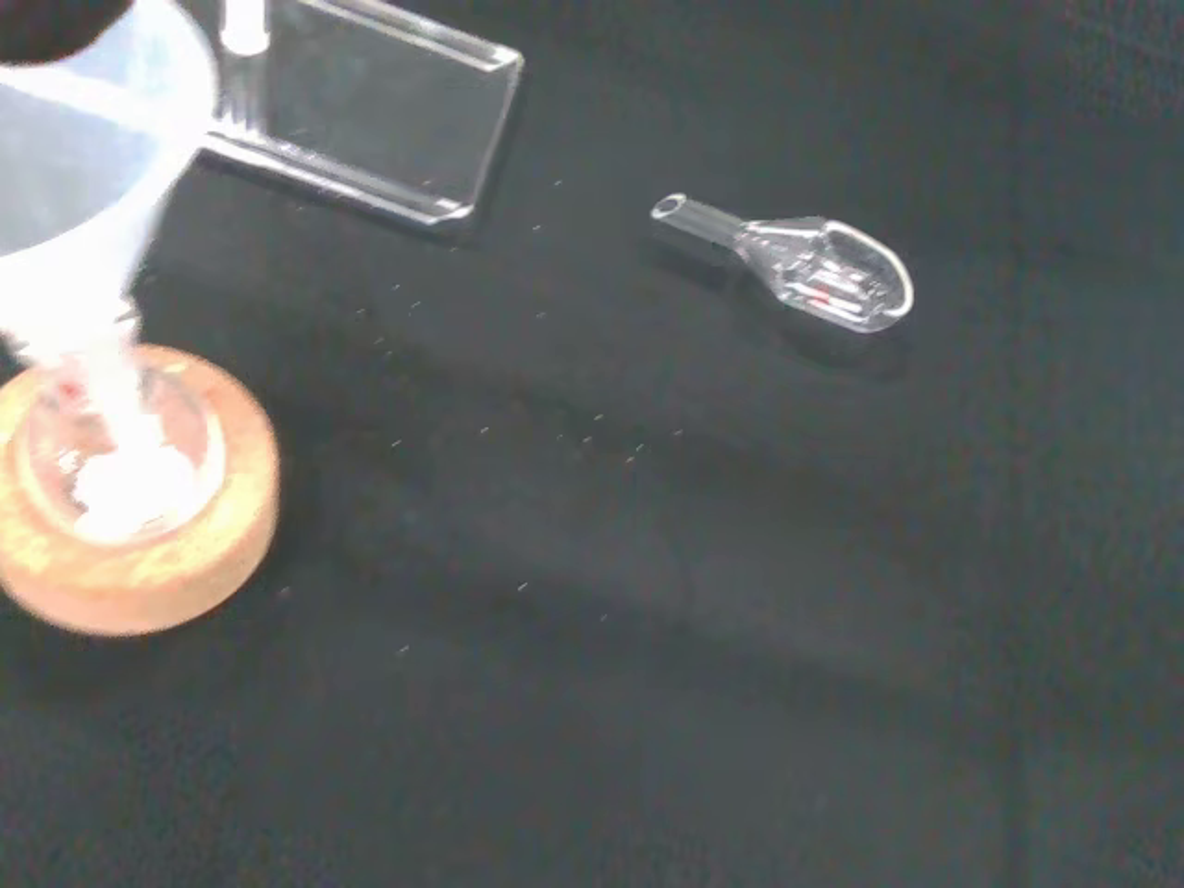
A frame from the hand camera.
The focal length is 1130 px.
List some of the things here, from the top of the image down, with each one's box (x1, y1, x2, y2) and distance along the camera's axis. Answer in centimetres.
clear plastic tray: [207, 0, 524, 228], 44.1 cm
clear glass scoop: [651, 194, 914, 333], 45.1 cm
round wooden stand: [0, 346, 279, 636], 29.8 cm

